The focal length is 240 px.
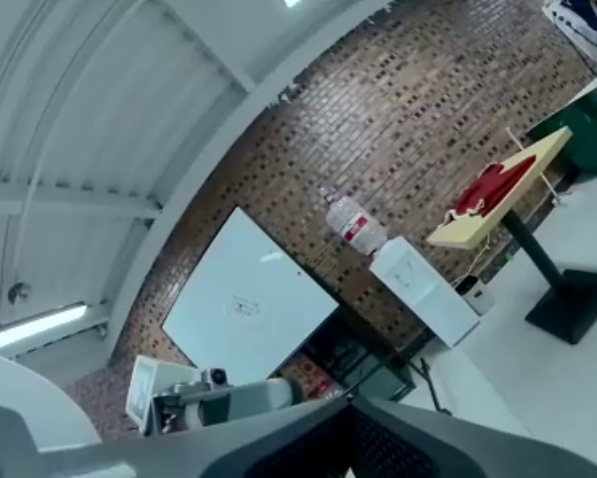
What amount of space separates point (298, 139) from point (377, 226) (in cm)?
104.7

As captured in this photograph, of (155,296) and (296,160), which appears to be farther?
(155,296)

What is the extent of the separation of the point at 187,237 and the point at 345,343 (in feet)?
5.942

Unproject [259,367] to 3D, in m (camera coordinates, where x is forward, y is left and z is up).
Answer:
(1.553, 0.295, -0.870)

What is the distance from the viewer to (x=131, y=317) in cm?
269.1

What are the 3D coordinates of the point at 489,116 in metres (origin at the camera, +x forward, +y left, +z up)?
(1.634, -1.564, 1.141)

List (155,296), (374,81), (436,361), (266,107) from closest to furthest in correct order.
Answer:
(436,361) < (374,81) < (266,107) < (155,296)

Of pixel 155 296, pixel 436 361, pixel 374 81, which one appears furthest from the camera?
pixel 155 296

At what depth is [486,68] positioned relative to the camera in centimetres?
163.5

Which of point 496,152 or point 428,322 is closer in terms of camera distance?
point 428,322

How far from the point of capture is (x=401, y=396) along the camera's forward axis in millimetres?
1403

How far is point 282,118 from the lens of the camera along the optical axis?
2152 mm

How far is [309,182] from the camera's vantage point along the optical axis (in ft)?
6.779

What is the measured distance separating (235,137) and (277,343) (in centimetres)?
184.0

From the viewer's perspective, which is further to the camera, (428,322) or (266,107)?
(266,107)

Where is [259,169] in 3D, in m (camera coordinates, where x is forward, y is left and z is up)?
(2.197, 0.346, 0.610)

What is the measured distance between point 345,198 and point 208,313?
1.250 m

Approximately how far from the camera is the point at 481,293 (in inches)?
52.77

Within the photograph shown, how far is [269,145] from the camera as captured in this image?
217.8 centimetres

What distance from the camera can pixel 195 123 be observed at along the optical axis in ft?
7.616

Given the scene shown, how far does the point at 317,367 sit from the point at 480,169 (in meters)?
2.055

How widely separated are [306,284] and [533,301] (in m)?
1.378

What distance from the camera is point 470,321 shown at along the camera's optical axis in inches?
52.21
